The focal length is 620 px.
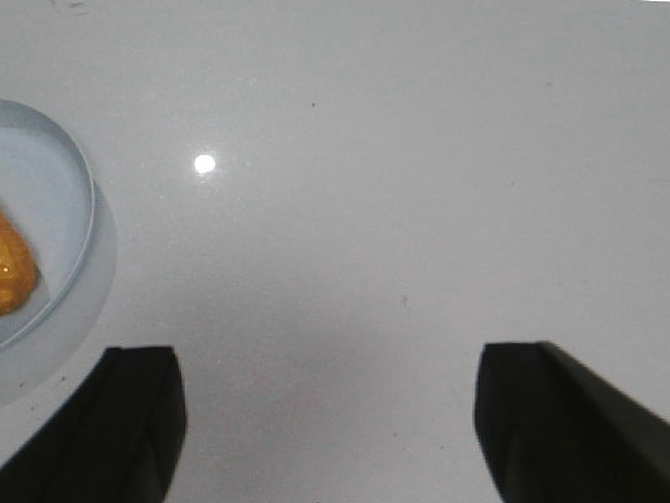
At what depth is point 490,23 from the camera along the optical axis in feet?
1.47

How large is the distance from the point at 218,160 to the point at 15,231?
12.8cm

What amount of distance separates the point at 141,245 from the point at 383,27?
231 mm

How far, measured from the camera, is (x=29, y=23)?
1.469 ft

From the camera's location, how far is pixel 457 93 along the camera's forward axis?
0.42 metres

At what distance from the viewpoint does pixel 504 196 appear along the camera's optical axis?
396 mm

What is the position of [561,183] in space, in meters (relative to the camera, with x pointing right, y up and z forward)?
(0.143, 0.043, 0.399)

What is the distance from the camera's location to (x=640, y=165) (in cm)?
40.3

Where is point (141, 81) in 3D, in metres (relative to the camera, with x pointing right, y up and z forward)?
(-0.136, 0.120, 0.429)

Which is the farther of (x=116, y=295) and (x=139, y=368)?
(x=116, y=295)

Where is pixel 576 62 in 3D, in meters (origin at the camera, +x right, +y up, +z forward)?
(0.167, 0.131, 0.434)

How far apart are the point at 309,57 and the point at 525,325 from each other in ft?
0.76

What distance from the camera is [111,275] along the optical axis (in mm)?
375

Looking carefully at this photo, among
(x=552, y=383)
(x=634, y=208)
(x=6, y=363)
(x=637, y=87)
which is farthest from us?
(x=637, y=87)

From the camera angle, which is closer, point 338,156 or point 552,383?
point 552,383

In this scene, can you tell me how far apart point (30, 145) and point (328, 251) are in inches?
8.39

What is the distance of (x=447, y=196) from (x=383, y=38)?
0.13 metres

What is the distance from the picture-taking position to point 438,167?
403 millimetres

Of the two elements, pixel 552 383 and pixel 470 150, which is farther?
pixel 470 150

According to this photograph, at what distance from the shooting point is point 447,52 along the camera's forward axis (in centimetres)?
43.8

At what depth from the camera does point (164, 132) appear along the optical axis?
1.354 ft

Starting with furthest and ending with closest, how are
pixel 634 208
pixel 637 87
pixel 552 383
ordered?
1. pixel 637 87
2. pixel 634 208
3. pixel 552 383

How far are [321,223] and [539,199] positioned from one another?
13.8 cm
